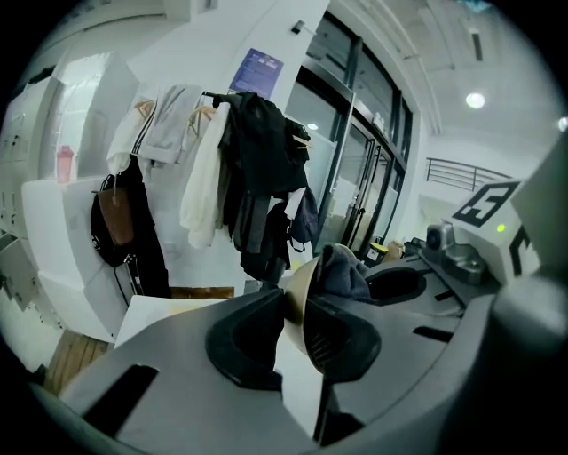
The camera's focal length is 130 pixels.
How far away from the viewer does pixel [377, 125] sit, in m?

The depth is 1.604 m.

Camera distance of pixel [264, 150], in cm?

Looks like 53.7 cm.

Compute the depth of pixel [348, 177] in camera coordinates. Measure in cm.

It's roughly 181.3 cm from the lens.

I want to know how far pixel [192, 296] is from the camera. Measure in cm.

It's about 99.8 cm away.

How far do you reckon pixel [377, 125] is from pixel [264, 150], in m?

~2.264 m

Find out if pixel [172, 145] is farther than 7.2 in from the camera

Yes.

